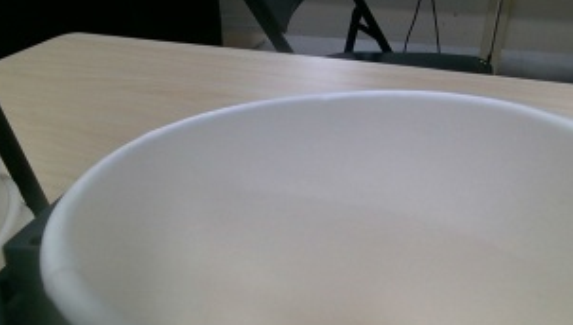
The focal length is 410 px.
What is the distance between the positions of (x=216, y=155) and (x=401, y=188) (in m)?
0.051

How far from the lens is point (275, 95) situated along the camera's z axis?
1.113ft

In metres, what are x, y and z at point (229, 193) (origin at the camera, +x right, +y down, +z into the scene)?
(-0.015, 0.008, 0.109)

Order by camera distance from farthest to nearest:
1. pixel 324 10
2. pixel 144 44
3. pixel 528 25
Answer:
pixel 324 10 > pixel 528 25 > pixel 144 44

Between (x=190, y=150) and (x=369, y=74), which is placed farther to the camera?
(x=369, y=74)

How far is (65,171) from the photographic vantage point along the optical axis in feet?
0.912

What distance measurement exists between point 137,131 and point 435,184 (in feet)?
0.849

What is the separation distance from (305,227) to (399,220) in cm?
2.6

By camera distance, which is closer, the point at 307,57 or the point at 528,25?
the point at 307,57

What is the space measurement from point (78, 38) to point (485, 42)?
1264mm

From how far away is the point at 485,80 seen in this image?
1.077 ft

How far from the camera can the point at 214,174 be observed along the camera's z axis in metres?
0.106

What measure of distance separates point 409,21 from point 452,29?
0.478ft

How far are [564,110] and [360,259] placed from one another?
244 millimetres

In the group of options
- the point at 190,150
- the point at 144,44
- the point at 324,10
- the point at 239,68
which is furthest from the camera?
the point at 324,10

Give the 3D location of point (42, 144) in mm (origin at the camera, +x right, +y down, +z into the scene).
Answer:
(-187, -14, 311)

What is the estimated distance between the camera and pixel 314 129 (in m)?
0.118

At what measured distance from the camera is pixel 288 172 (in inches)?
4.58

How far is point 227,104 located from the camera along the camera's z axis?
1.099ft

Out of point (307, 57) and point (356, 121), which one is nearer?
point (356, 121)

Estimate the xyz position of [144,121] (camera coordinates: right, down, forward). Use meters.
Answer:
(-0.113, -0.033, 0.325)

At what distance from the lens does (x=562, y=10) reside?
120.9 centimetres

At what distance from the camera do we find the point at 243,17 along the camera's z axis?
1.696 meters
